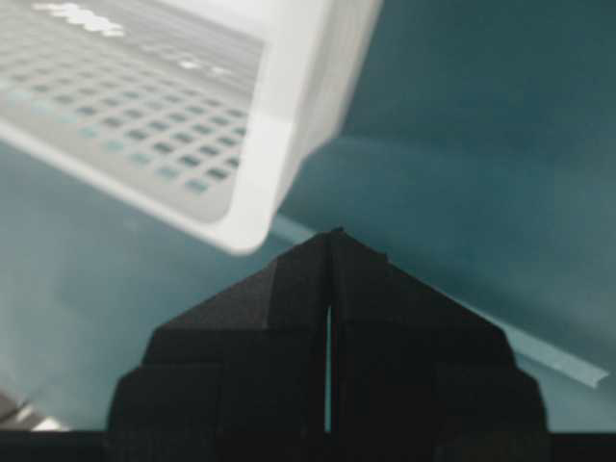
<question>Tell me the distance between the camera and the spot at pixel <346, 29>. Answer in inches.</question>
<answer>The spot at pixel <346, 29> sits 11.4 inches from the camera.</answer>
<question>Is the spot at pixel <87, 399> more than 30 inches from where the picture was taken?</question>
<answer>nope</answer>
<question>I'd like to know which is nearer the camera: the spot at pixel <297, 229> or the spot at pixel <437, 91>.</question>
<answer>Of the spot at pixel <297, 229> and the spot at pixel <437, 91>, the one in front from the camera's view is the spot at pixel <437, 91>.</answer>
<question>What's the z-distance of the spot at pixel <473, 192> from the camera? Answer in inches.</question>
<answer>The range from the camera to the spot at pixel <473, 192> is 12.7 inches.</answer>
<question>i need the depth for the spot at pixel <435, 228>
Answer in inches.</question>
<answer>The camera depth at the spot at pixel <435, 228> is 13.3 inches.</answer>
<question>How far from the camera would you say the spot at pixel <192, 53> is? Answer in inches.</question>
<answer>The range from the camera to the spot at pixel <192, 53> is 14.5 inches.</answer>
